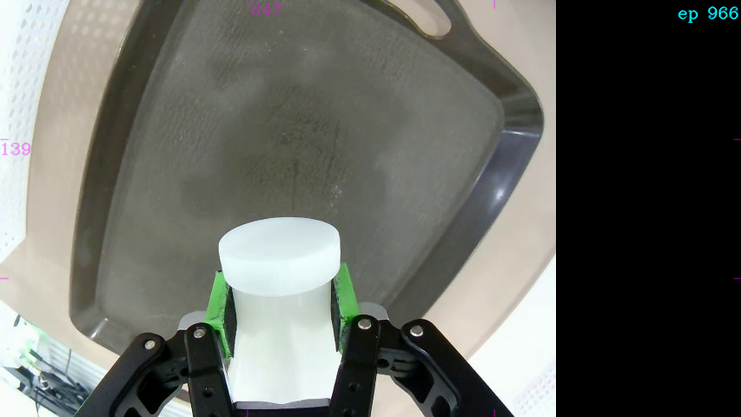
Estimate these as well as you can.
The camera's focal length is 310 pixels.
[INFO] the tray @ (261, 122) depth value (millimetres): 201
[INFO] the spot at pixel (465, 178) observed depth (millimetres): 206
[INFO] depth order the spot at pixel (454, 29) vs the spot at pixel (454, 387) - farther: spot at pixel (454, 29)
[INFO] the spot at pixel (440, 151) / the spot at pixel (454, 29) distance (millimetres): 86
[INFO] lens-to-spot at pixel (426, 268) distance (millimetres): 236
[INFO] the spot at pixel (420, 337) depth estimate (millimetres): 90
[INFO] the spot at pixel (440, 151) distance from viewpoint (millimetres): 199
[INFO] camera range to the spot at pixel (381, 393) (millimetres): 313
